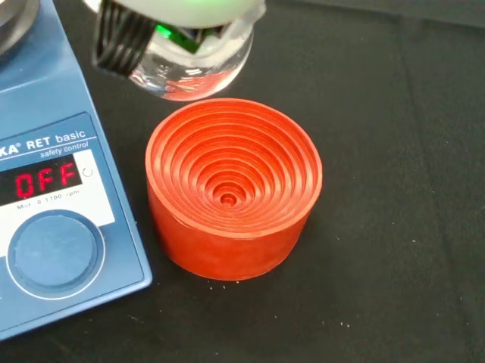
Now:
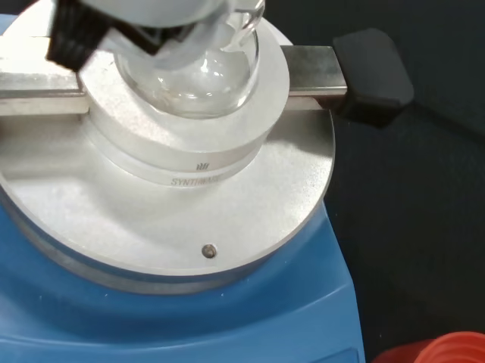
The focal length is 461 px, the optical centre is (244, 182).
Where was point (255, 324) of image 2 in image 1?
out of view
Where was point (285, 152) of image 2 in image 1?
out of view
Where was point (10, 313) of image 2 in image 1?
out of view
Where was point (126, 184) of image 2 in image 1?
out of view
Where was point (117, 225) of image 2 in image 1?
out of view
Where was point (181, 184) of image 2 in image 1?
out of view
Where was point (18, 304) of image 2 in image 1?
out of view
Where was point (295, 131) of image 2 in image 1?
out of view
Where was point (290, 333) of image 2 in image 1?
[17, 106]
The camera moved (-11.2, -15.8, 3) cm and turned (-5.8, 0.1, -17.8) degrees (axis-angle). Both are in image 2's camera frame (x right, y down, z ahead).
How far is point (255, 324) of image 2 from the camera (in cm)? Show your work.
Match in image 1: out of view, so can't triangulate
Estimated depth: about 19.3 cm
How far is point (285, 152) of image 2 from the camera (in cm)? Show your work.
Match in image 1: out of view, so can't triangulate
Estimated depth: about 19.9 cm
